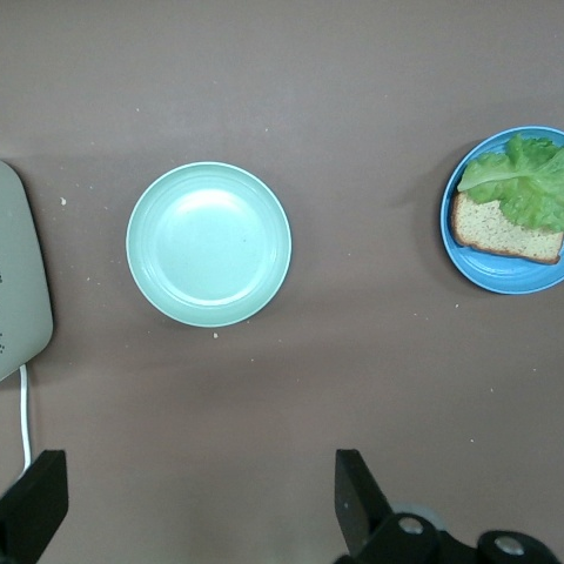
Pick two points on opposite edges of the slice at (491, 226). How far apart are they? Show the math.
Actual size ≈ 14.2 cm
Edges: (451, 216), (562, 244)
Size in pixels = √((562 − 451)² + (244 − 216)²) = 114 px
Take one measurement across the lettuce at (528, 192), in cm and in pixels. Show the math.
Actual size ≈ 10.2 cm
Edges: (528, 227), (530, 138)
Size in pixels = √((530 − 528)² + (227 − 138)²) = 89 px
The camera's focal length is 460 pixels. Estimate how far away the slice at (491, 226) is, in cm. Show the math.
Depth = focal length × actual size / size in pixels = 460 × 14.2 / 114 = 57.3 cm
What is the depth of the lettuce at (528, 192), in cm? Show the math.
Depth = focal length × actual size / size in pixels = 460 × 10.2 / 89 = 52.7 cm
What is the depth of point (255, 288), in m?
0.565
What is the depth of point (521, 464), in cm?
61.9
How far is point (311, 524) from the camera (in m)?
0.637
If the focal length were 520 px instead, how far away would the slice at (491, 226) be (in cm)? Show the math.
Depth = focal length × actual size / size in pixels = 520 × 14.2 / 114 = 64.8 cm
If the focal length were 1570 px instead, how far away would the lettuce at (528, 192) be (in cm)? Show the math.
Depth = focal length × actual size / size in pixels = 1570 × 10.2 / 89 = 179.9 cm
